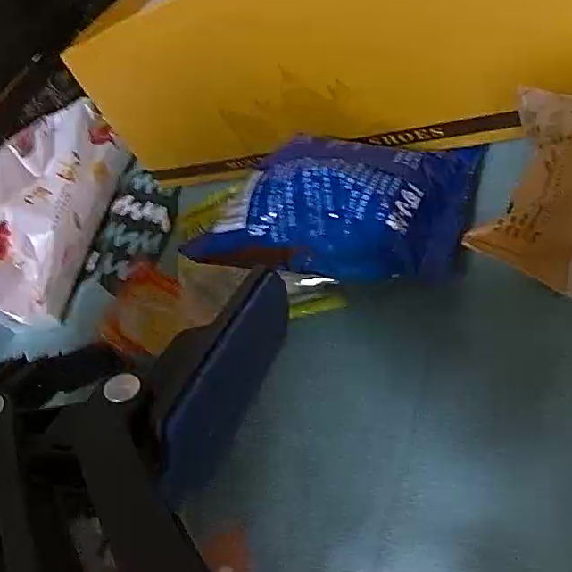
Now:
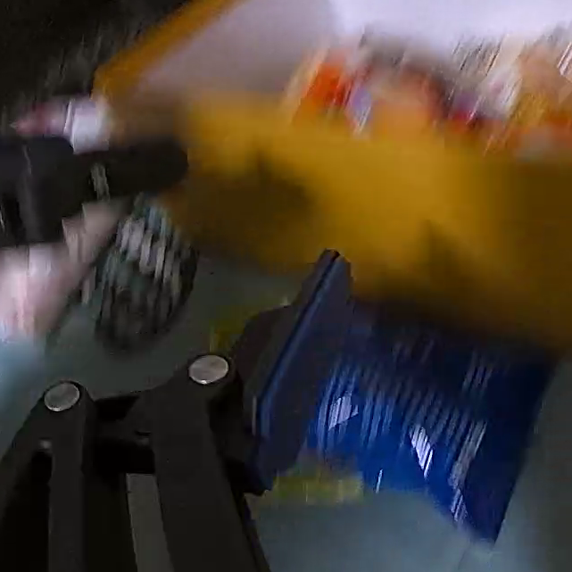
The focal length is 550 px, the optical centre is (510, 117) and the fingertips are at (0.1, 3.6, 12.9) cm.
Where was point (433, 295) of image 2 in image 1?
[363, 119]
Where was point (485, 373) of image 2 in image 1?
[417, 154]
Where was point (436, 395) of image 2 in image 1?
[366, 168]
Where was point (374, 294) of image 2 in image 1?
[312, 131]
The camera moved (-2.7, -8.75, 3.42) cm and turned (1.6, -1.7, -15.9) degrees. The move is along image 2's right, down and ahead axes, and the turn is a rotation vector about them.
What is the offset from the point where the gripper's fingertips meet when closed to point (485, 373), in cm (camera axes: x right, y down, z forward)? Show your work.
In image 1: (417, 154)
Lens distortion: too large to triangulate
Depth ≈ 19.6 cm
Right of the camera ≈ -1.0 cm
Down from the camera ≈ 9.9 cm
From the fingertips = (right, down, depth) − fingertips = (-1.0, 9.9, 19.6) − (0.1, 3.6, 12.9) = (-1.1, 6.3, 6.7) cm
If I closed now, would that point be between the fingertips? no
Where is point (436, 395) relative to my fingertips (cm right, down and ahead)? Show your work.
In image 1: (366, 168)
Lens distortion: too large to triangulate
Depth ≈ 17.2 cm
Right of the camera ≈ -2.6 cm
Down from the camera ≈ 9.7 cm
From the fingertips = (right, down, depth) − fingertips = (-2.6, 9.7, 17.2) − (0.1, 3.6, 12.9) = (-2.7, 6.1, 4.3) cm
If I closed now, would that point be between the fingertips? no
